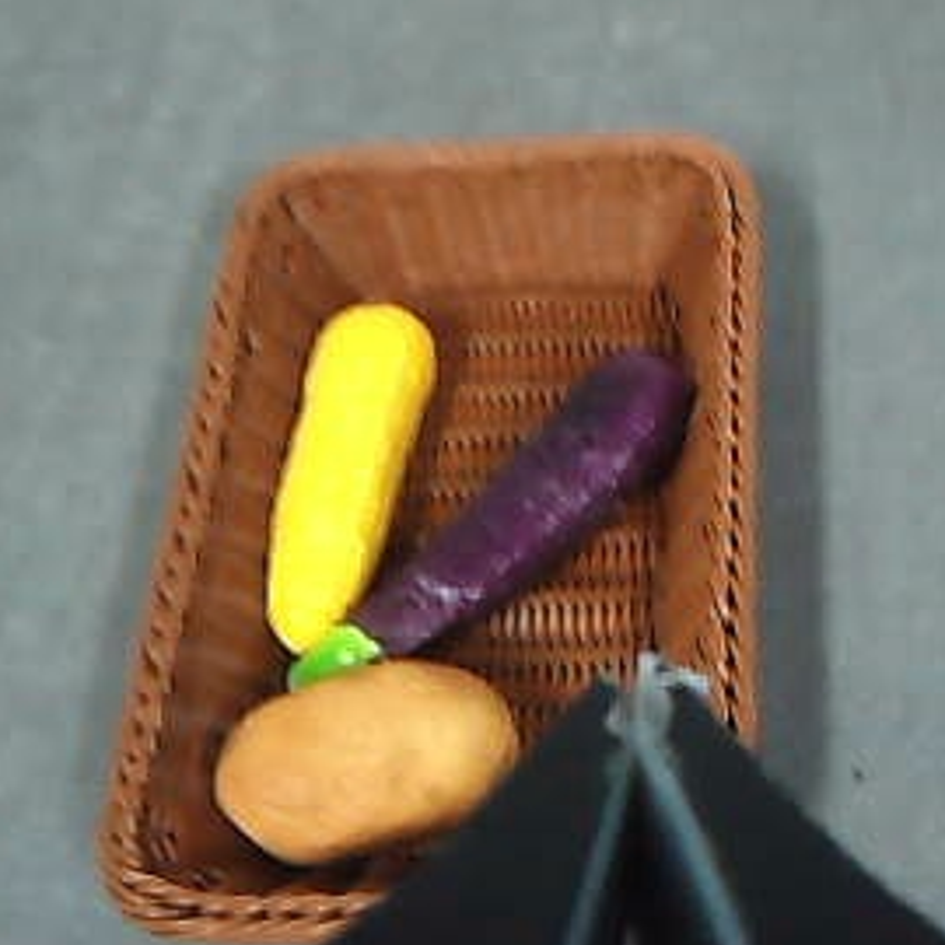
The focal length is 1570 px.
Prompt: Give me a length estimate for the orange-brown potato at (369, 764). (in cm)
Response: around 9 centimetres

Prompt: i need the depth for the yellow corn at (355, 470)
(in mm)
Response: around 530 millimetres

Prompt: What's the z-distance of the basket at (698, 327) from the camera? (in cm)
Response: around 57 centimetres

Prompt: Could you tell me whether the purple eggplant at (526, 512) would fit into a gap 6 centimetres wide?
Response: yes

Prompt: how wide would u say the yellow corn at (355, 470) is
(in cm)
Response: around 4 centimetres

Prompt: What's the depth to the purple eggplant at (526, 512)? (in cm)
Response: around 52 centimetres

